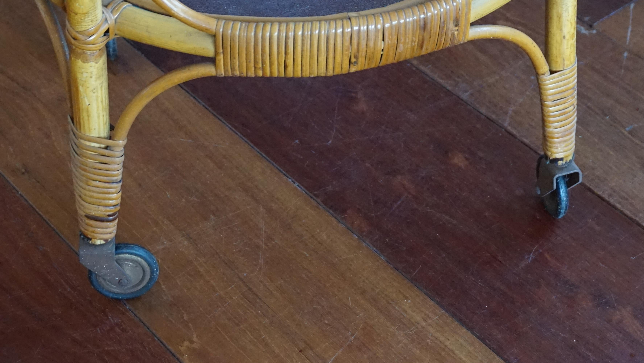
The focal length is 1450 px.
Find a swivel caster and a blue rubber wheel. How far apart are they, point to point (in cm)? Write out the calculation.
Swivel caster: at (119, 268), depth ≈ 96.5 cm
Blue rubber wheel: at (134, 270), depth ≈ 97.7 cm
Difference in the image plane ≈ 0.9 cm
Depth difference = 97.7 − 96.5 = 1.2 cm
Total distance = √(difference in the image plane² + depth difference²) = √(0.9² + 1.2²) = 1.5 cm
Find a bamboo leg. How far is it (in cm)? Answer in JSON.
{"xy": [84, 41], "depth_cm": 85.2}
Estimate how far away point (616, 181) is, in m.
1.080
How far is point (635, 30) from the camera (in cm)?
121.4
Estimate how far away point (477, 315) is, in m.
0.989
